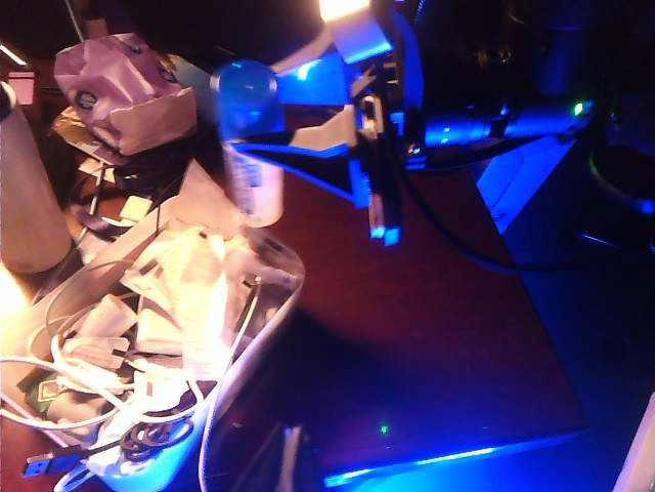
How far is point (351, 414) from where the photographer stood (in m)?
0.432

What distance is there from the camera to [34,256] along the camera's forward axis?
1.419 feet

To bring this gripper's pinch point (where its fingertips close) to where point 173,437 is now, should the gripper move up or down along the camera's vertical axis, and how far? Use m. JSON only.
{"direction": "down", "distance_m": 0.089}

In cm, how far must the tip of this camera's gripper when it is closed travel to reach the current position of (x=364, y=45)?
16.5

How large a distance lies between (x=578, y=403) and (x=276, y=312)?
332mm

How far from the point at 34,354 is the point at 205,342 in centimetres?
12.2

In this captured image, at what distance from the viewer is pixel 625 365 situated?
139.4 centimetres

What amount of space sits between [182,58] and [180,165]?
197 mm

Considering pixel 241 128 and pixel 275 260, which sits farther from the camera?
pixel 275 260

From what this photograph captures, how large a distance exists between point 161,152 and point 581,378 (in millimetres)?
1301

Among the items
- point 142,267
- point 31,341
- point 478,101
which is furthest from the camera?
point 142,267

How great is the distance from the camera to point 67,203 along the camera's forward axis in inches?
19.61

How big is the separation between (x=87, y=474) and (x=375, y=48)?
1.012 ft

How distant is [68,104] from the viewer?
0.583 metres

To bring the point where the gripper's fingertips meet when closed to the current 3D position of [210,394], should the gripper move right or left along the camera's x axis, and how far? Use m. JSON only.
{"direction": "left", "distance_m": 0.082}

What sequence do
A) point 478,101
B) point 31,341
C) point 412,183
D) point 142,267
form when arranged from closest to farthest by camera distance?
point 478,101
point 31,341
point 142,267
point 412,183

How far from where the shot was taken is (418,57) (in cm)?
24.5

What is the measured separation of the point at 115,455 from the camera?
0.983 ft

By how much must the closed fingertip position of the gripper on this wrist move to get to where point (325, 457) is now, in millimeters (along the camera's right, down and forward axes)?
(0, 145, 312)

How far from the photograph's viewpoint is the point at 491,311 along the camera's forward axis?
1.740 ft

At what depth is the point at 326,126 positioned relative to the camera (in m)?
0.254

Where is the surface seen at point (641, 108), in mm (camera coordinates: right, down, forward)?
(158, -72, 242)

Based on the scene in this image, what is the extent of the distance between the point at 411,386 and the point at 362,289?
0.115m

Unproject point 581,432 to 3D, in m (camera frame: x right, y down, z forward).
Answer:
(0.247, 0.185, 0.469)

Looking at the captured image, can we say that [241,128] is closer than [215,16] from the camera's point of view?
Yes

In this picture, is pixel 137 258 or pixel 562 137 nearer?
pixel 562 137

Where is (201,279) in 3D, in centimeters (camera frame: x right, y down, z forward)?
(-11.7, 2.8, 40.4)
